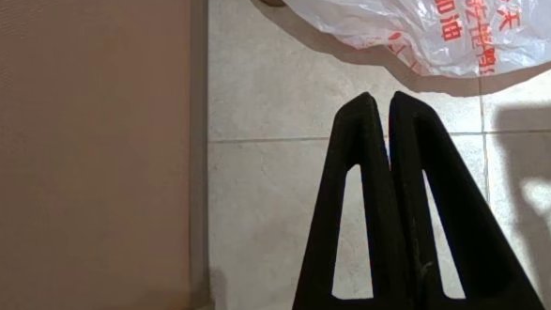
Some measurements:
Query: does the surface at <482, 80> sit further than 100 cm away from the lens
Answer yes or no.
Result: no
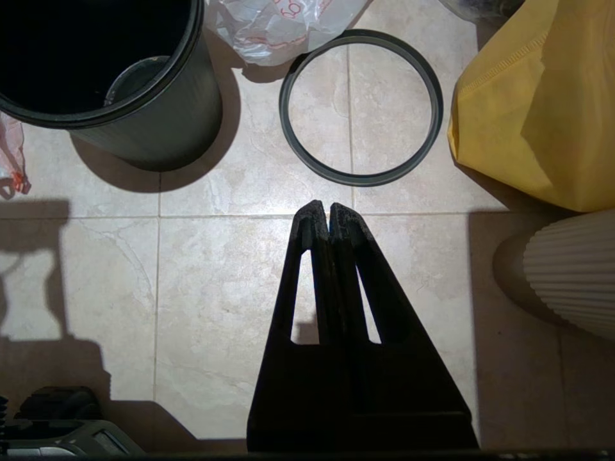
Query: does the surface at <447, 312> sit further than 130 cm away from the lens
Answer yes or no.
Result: no
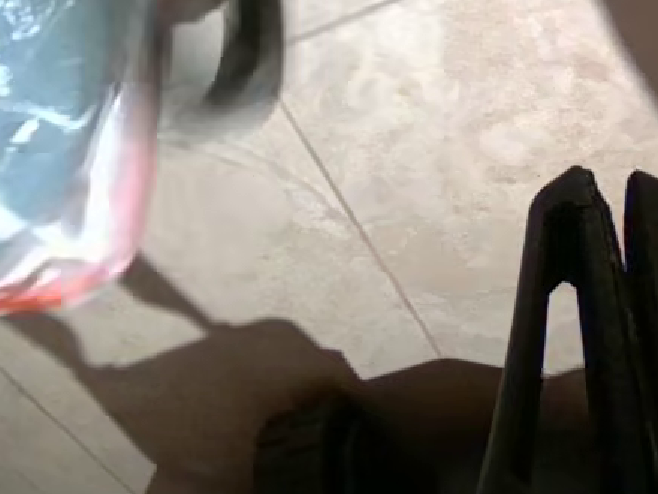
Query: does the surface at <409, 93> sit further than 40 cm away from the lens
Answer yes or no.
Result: yes
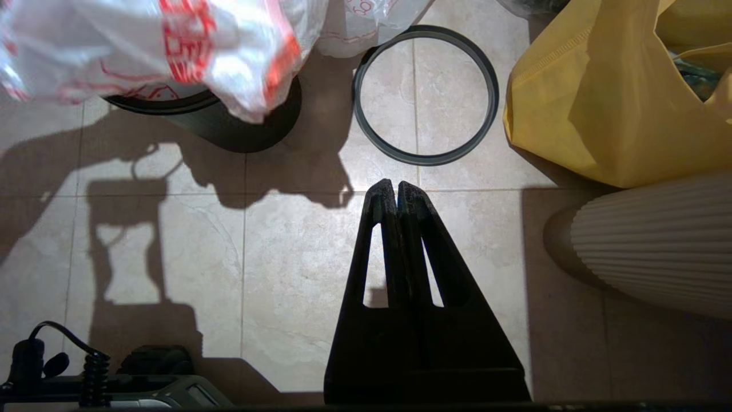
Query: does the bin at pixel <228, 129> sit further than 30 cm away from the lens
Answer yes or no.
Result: yes
